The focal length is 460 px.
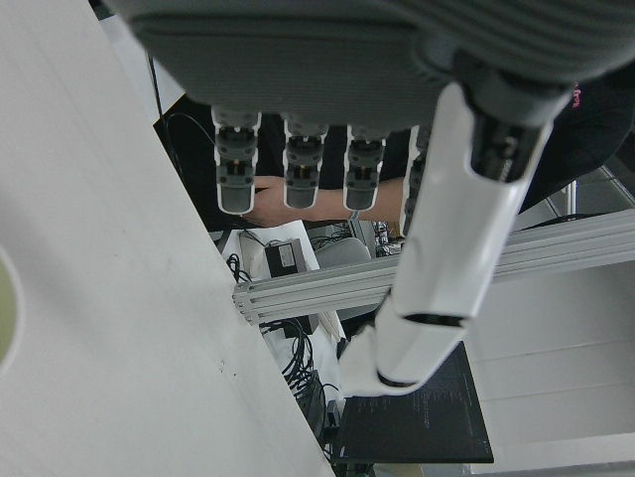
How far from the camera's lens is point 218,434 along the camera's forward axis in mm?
624

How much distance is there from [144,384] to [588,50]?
519mm

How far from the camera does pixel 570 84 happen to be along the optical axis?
0.224 ft

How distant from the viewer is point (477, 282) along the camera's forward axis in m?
0.097

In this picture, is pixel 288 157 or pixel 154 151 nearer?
pixel 288 157

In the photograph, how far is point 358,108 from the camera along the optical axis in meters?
0.091

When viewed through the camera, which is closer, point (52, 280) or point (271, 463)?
point (52, 280)

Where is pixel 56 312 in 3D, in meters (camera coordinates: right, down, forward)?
(-0.228, 0.066, 0.397)

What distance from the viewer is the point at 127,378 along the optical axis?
0.469 metres

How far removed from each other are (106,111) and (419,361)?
1.631 feet

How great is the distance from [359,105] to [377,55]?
0.013 meters

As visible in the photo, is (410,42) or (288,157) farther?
(288,157)

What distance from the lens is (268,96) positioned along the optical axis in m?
0.088

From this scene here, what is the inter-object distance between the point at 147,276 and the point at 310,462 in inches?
23.46

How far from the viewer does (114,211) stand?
0.492m

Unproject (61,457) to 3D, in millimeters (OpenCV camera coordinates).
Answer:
(-213, 182, 378)

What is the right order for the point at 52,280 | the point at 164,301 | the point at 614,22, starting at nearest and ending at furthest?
the point at 614,22
the point at 52,280
the point at 164,301

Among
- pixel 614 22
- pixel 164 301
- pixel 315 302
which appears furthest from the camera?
pixel 315 302

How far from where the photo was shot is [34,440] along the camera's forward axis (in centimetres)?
35.8

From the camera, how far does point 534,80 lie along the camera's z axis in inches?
2.62

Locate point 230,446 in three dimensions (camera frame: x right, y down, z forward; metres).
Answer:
(-0.125, 0.296, 0.646)

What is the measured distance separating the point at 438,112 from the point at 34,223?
1.333ft
